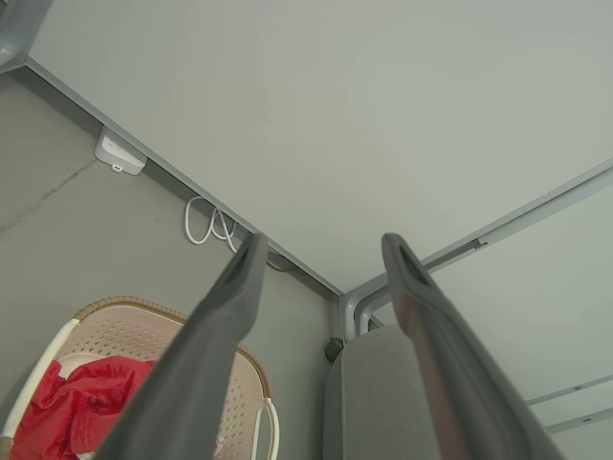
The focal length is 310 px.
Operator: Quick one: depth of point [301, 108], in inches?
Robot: 23.6 in.
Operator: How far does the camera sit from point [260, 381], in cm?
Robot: 49.7 cm.
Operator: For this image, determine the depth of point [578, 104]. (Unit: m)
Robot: 0.550 m.
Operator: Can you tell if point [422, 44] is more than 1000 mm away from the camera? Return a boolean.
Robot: False
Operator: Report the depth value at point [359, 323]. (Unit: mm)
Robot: 960 mm.
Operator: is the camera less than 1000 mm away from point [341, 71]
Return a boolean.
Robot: True
